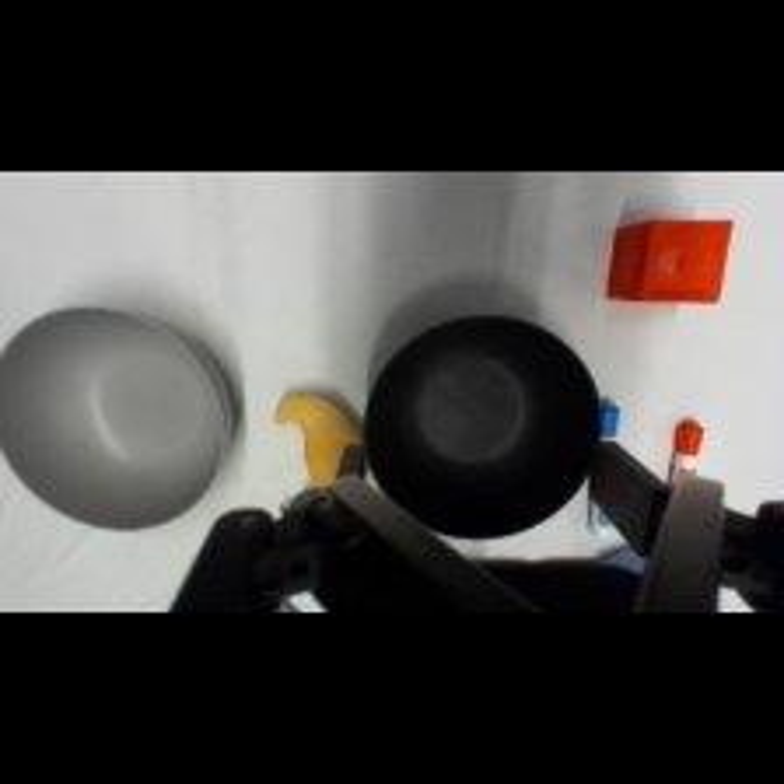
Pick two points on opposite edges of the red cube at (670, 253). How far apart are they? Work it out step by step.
True size ≈ 5.3 cm
Opposite edges: (670, 222), (670, 302)
Size in the image = 302 - 222 = 80 px
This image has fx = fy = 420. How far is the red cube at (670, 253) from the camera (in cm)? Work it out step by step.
Depth = focal length × true size / size in the image = 420 × 5.3 / 80 = 27.8 cm
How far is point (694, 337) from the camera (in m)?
0.351
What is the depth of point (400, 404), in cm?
34.6
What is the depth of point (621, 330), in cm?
35.0
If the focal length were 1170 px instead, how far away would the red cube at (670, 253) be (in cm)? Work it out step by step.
Depth = focal length × true size / size in the image = 1170 × 5.3 / 80 = 77.5 cm
